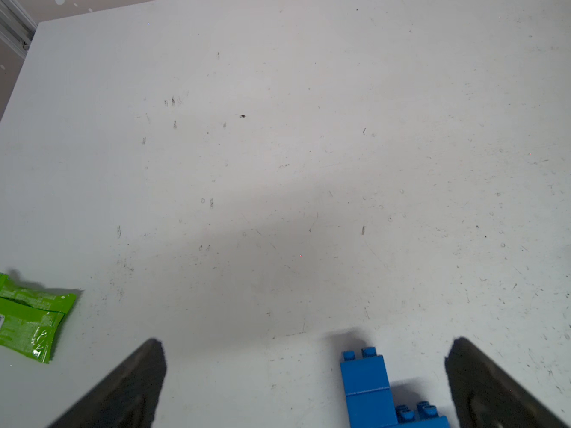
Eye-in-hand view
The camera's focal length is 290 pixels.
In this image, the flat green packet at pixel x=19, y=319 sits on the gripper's left.
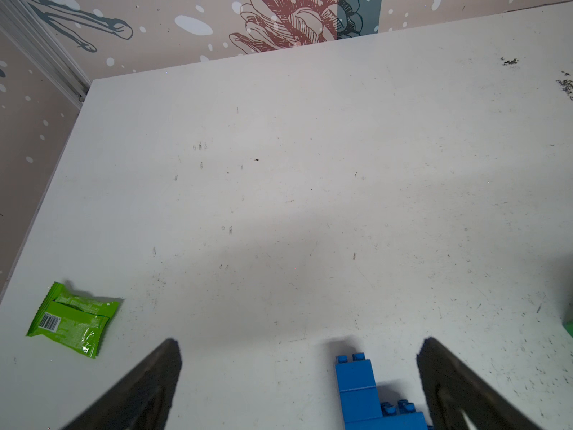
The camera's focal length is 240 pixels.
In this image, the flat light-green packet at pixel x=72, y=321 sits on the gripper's left.
